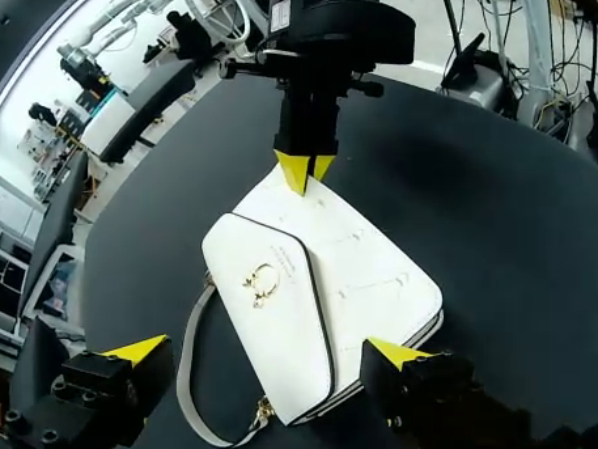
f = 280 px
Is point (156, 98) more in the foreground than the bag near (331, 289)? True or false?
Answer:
false
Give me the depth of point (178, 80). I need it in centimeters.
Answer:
121.2
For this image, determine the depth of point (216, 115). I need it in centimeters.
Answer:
56.0
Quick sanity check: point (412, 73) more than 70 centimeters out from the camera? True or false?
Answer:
true
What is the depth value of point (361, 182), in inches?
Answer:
11.3
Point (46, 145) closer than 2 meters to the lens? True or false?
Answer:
false
